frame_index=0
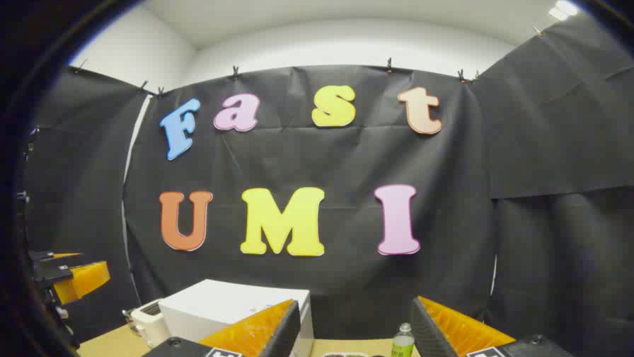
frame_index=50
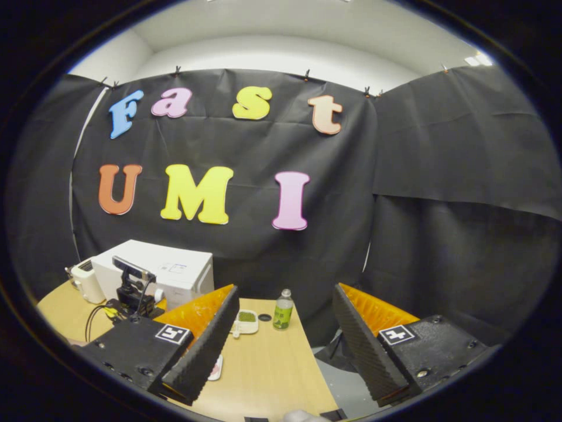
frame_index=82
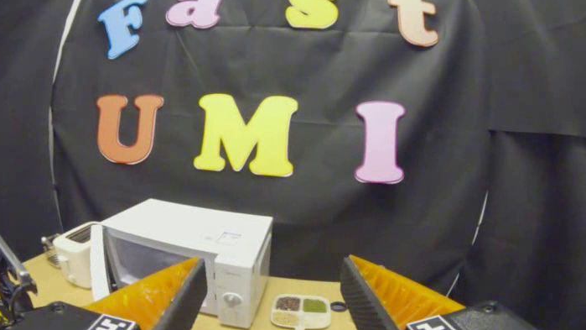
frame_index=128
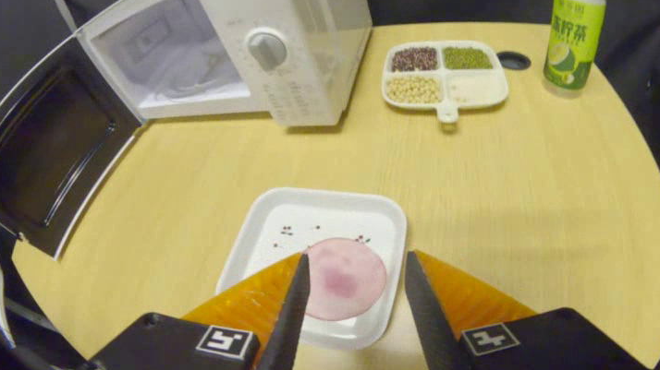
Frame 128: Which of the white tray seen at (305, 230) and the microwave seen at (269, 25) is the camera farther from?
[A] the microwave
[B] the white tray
[B]
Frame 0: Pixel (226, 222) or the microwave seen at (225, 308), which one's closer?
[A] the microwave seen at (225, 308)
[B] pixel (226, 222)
[A]
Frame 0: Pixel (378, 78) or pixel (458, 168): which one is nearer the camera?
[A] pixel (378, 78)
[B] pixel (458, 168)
[B]
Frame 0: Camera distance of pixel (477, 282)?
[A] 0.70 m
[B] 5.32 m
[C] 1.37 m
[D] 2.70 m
[A]
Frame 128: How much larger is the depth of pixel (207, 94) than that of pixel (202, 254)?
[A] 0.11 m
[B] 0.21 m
[A]
